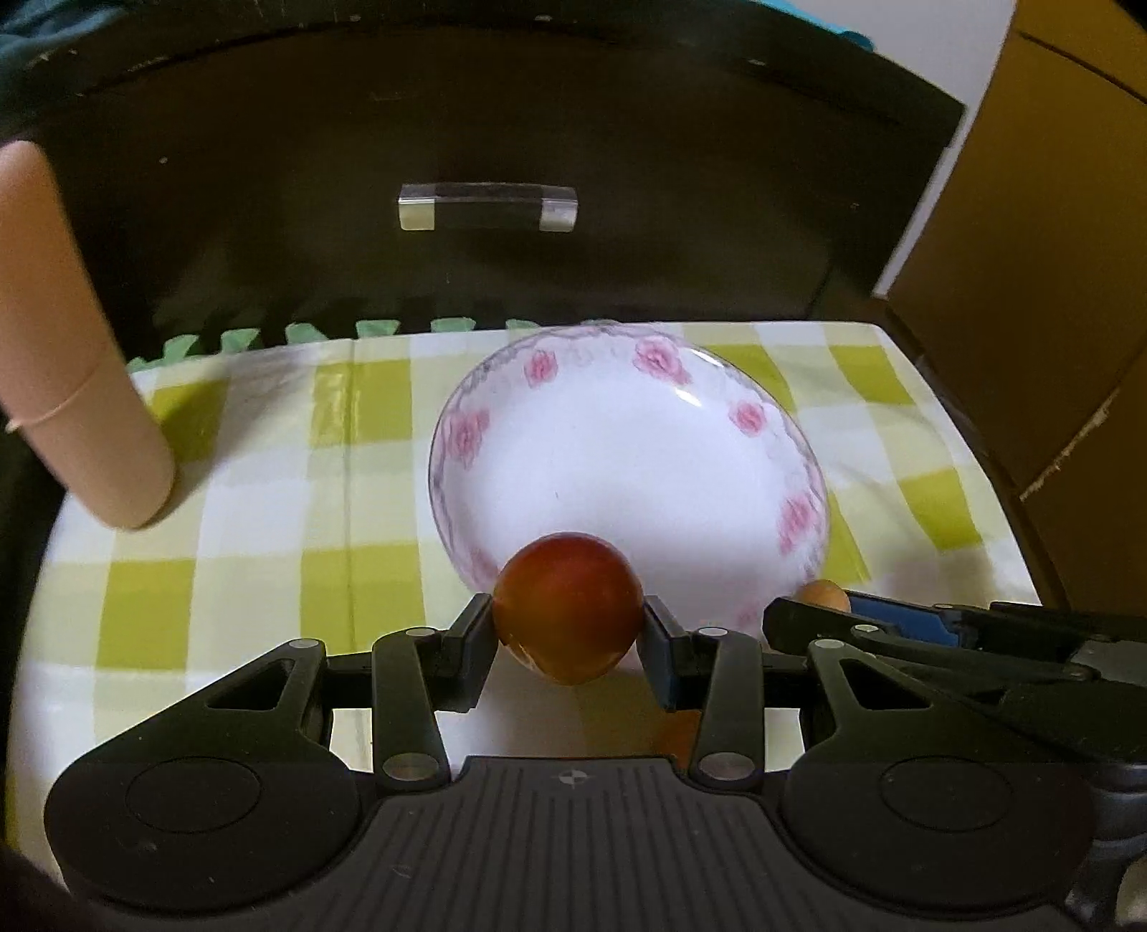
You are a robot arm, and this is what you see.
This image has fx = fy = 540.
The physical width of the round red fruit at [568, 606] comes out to 4.0 cm.
